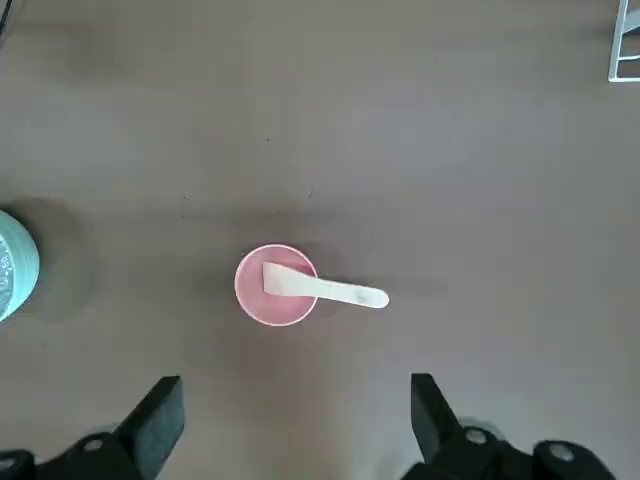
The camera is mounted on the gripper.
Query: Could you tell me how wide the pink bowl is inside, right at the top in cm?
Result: 11
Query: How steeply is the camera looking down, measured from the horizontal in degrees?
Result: 79
